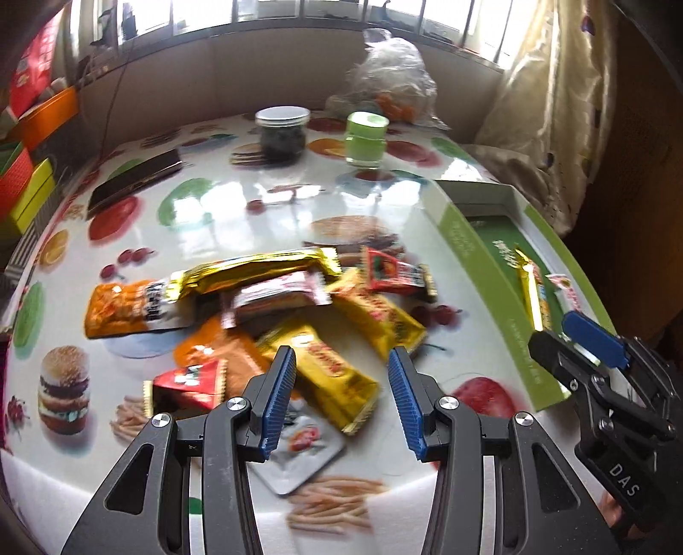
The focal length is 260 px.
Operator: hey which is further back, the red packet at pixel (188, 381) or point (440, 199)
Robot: Point (440, 199)
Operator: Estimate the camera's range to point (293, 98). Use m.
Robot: About 0.463 m
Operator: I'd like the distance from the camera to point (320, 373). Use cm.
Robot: About 14.5 cm
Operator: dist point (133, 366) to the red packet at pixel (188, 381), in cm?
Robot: About 6.7 cm
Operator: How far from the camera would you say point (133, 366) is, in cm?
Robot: About 14.4 cm
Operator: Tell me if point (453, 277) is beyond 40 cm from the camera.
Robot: No
